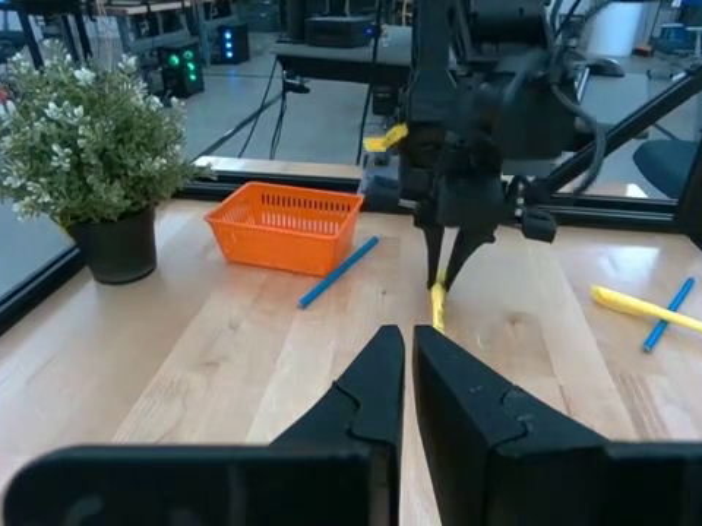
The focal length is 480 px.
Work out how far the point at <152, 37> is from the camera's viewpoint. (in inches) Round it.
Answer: about 171 in
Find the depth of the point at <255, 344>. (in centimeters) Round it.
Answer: about 43 cm
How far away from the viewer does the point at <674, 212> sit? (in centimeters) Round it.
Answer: about 61 cm
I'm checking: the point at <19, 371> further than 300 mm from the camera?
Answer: yes
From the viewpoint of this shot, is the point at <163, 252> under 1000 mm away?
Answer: yes
